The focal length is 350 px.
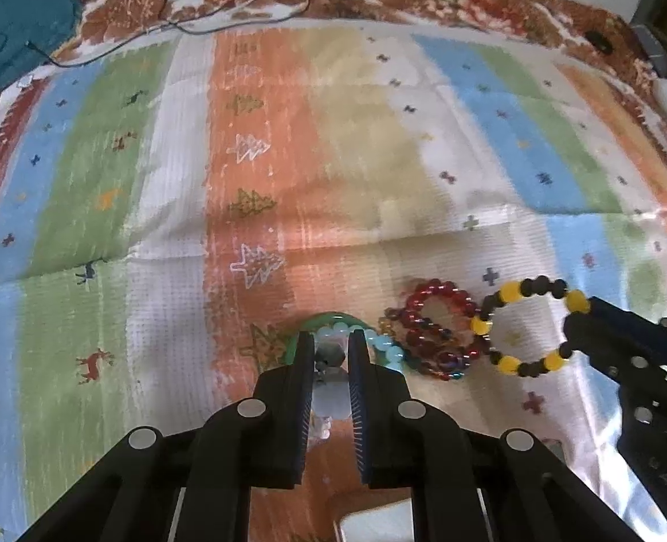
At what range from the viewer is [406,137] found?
0.355 m

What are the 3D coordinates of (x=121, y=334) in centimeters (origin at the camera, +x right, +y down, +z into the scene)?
(-15.9, 4.9, 22.7)

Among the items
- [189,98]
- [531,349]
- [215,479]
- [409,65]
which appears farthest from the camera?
[409,65]

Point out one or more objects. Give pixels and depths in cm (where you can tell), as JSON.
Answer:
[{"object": "striped cloth", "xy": [267, 165], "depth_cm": 32.0}, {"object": "dark red bead bracelet", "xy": [439, 331]}]

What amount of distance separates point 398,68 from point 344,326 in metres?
0.370

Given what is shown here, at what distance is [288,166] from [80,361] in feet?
0.827

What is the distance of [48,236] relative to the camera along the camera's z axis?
257mm

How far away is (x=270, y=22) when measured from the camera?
458 millimetres

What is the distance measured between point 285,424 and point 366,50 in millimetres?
509

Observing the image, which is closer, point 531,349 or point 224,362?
point 224,362

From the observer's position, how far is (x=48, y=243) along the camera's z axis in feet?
0.832

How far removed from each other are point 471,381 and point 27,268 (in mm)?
403

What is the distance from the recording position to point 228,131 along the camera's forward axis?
33.5cm

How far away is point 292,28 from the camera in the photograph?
1.486 ft

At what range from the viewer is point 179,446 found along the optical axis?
2.70 inches

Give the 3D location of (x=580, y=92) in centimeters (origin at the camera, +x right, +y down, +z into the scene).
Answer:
(49.3, -34.7, 50.4)

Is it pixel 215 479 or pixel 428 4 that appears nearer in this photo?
pixel 215 479

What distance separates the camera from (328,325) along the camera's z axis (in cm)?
25.4
